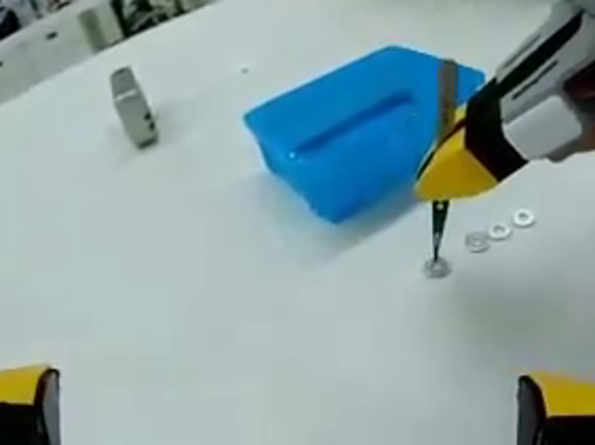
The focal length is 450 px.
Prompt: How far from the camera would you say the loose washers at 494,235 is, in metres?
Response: The depth is 0.268 m.

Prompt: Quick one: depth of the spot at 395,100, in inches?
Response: It's roughly 16.2 in from the lens.

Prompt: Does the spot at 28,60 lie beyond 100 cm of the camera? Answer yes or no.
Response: Yes.

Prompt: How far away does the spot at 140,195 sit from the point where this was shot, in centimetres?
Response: Close to 41.2 cm.

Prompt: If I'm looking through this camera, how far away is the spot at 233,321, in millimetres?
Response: Its depth is about 274 mm.

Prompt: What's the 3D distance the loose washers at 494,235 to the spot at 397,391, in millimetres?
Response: The distance is about 121 mm.

